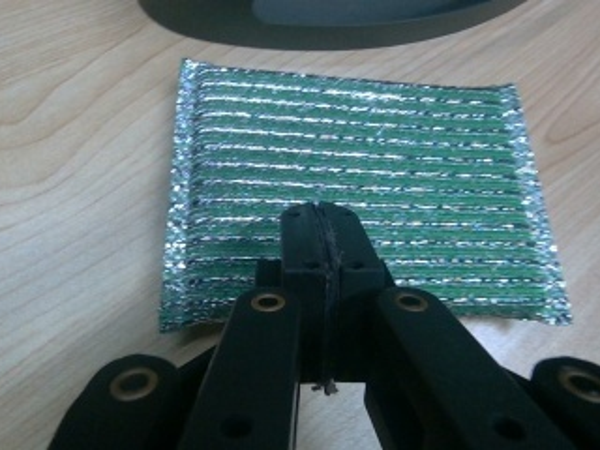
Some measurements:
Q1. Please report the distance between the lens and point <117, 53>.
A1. 15.2 cm.

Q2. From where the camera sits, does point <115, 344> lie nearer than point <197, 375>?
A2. No.

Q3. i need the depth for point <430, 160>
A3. 15.3 cm.

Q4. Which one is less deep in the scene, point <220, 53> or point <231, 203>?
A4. Point <231, 203>.

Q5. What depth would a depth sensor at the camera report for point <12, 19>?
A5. 14.8 cm.

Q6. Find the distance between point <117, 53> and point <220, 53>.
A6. 3.9 cm.

